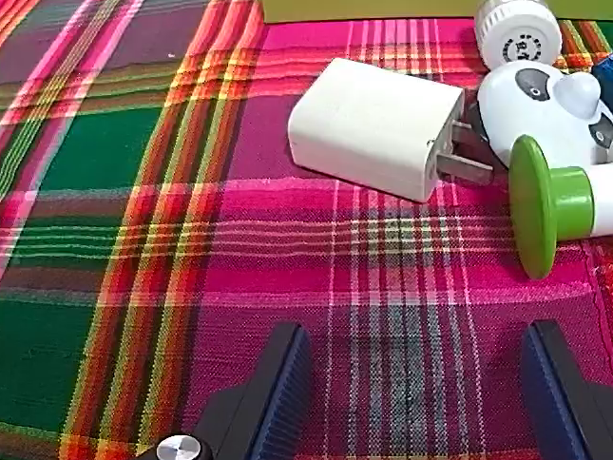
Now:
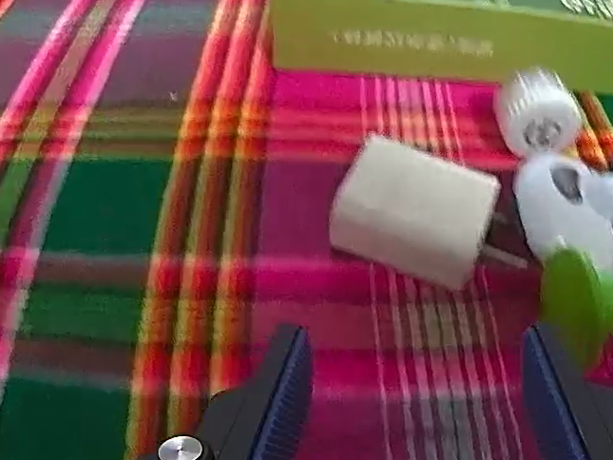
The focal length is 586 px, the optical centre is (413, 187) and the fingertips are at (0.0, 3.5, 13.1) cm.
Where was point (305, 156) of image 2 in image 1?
[285, 91]
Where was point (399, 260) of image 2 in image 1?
[360, 174]
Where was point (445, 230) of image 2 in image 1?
[405, 141]
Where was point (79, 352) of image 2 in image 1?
[58, 273]
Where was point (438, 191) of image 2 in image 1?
[399, 104]
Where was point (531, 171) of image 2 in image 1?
[497, 77]
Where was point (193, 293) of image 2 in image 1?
[164, 216]
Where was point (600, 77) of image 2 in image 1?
[600, 6]
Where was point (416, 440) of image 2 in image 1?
[362, 348]
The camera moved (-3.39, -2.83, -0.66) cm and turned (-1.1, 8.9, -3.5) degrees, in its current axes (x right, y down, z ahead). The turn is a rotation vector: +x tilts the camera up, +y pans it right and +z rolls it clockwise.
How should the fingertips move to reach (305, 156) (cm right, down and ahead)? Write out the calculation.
Same point in image 1: (285, 91)
Lens distortion: small
With the camera's turn undone = (285, 91) rotated by (1.1, -8.9, 3.5) degrees = (192, 64)
Parallax in x = 192 - 305 = -113 px
Pixels from centre = 192 - 413 = -221 px
Depth = (focal length * move right - pixels from centre * move ahead) / parallax = (586 * (-3.39) - (-221) * (-0.66)) / (-113) = (-1986.54 - 145.86) / (-113) = -2132.4 / (-113) = 18.9 cm
Right of the camera = (x - centre x) * depth / focal length = (305 - 413) * 18.9 / 586 = -3.5 cm
Down from the camera = (y - centre y) * depth / focal length = (156 - 187) * 18.9 / 586 = -1.0 cm
From the fingertips = (right, down, depth) - fingertips = (-3.5, -1.0, 18.9) - (0.0, 3.5, 13.1) = (-3.5, -4.5, 5.8) cm
Between the fingers? no
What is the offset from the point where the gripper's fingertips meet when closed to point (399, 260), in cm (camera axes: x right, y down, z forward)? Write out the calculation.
Same point in image 1: (360, 174)
Lens distortion: small
With the camera's turn undone = (360, 174) rotated by (1.1, -8.9, 3.5) degrees = (267, 156)
Parallax in x = 267 - 399 = -132 px
Pixels from centre = 267 - 413 = -146 px
Depth = (focal length * move right - pixels from centre * move ahead) / parallax = (586 * (-3.39) - (-146) * (-0.66)) / (-132) = (-1986.54 - 96.36) / (-132) = -2082.9 / (-132) = 15.8 cm
Right of the camera = (x - centre x) * depth / focal length = (399 - 413) * 15.8 / 586 = -0.4 cm
Down from the camera = (y - centre y) * depth / focal length = (260 - 187) * 15.8 / 586 = 2.0 cm
From the fingertips = (right, down, depth) - fingertips = (-0.4, 2.0, 15.8) - (0.0, 3.5, 13.1) = (-0.4, -1.5, 2.7) cm
Between the fingers? no
